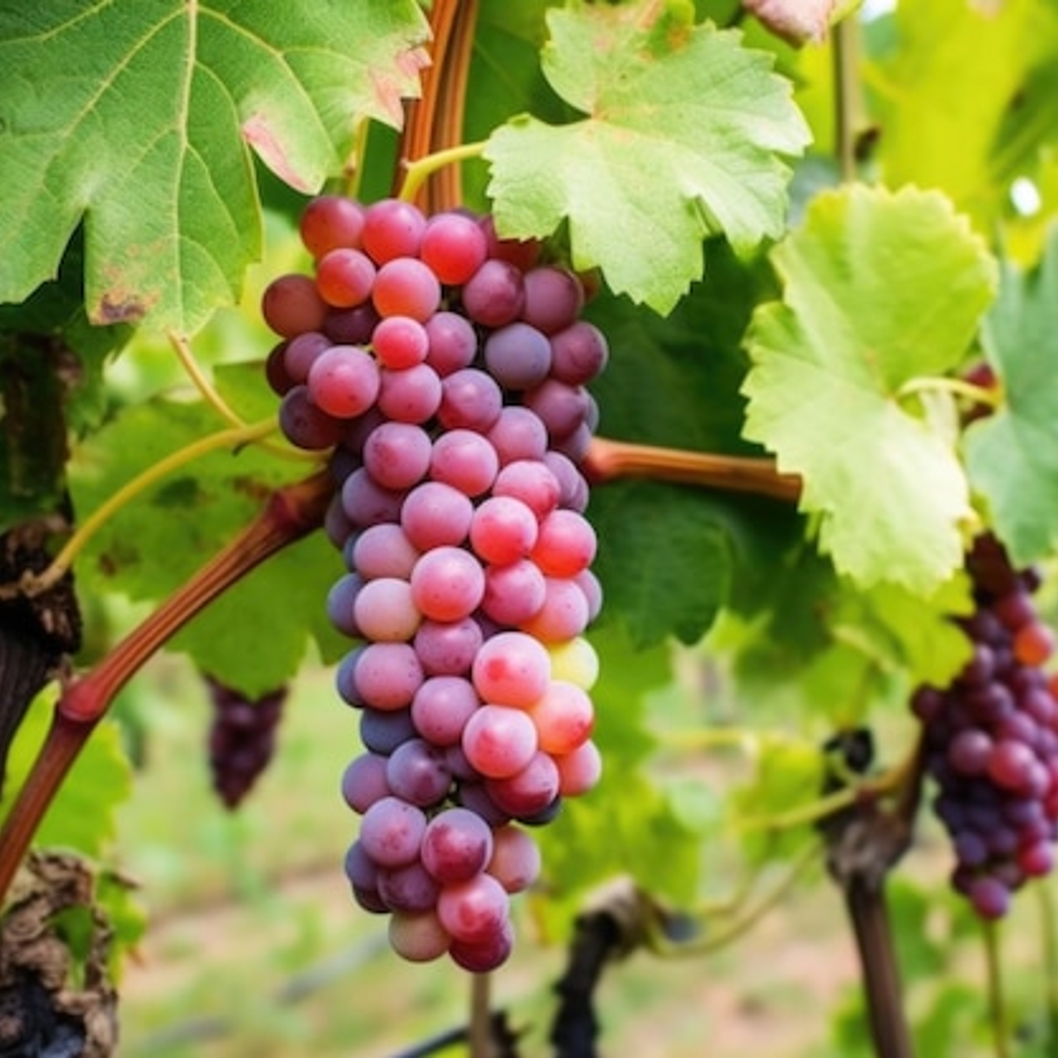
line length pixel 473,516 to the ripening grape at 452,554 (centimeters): 1.2
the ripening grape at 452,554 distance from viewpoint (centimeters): 48.7
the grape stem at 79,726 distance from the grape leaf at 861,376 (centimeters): 23.9
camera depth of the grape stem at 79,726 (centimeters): 54.4
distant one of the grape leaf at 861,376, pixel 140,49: grape leaf at 861,376
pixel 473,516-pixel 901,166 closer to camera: pixel 473,516
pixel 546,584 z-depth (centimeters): 50.0
